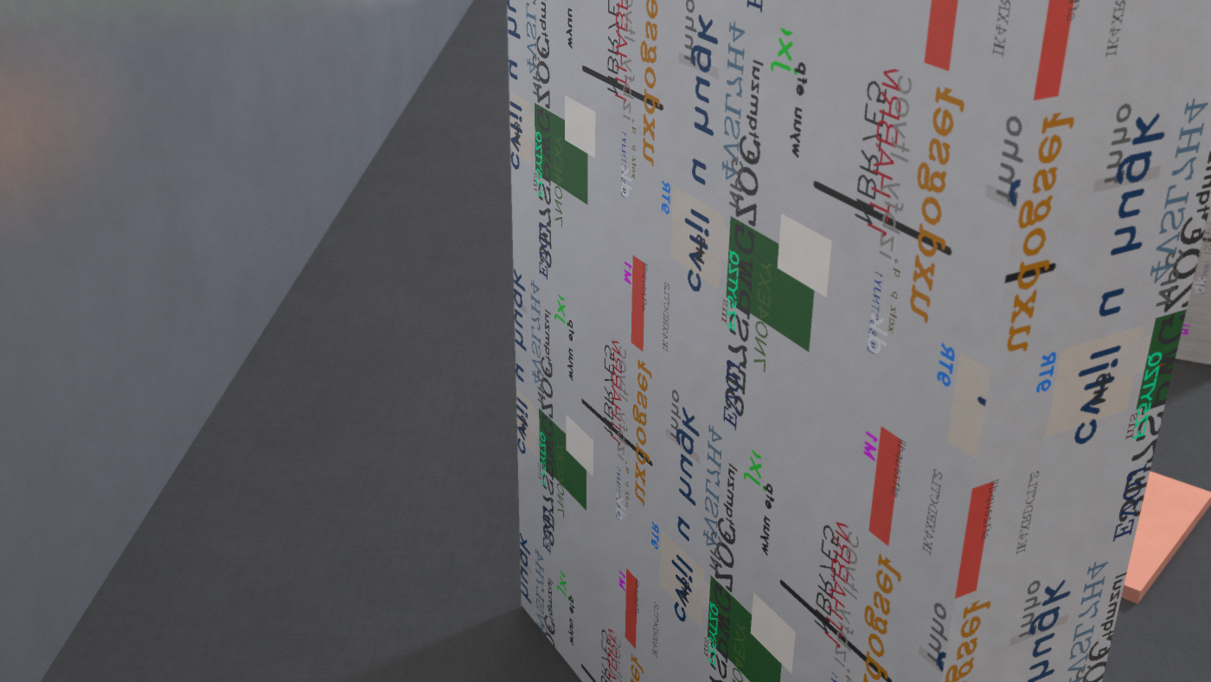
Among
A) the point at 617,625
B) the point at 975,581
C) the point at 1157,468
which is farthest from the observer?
the point at 1157,468

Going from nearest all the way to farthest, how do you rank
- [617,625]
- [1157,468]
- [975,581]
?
[975,581]
[617,625]
[1157,468]

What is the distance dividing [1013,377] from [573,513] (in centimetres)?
20.8

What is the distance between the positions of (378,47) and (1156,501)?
0.624m

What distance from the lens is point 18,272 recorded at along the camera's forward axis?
43.0 cm

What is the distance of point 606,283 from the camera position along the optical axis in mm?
376

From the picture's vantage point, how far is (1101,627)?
0.301m

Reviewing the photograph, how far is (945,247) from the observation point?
0.249 meters

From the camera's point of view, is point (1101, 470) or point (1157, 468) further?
point (1157, 468)

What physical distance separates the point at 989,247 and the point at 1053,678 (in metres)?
0.115

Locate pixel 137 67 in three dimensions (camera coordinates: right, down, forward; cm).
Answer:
(-18.3, -10.7, 52.2)

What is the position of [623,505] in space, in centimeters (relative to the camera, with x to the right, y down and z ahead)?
(0.5, 4.9, 39.7)

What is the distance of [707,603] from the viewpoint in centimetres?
36.3

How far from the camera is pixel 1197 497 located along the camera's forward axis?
1.816 ft

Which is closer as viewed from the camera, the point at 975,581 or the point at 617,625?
the point at 975,581

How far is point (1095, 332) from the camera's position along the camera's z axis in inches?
10.10

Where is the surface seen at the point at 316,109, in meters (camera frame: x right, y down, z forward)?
(-0.171, -0.137, 0.788)

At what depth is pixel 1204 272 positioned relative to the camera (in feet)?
2.145

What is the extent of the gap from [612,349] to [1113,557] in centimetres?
14.8

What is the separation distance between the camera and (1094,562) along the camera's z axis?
0.289 m

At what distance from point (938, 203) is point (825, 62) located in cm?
4.1

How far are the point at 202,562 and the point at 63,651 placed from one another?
6.3cm
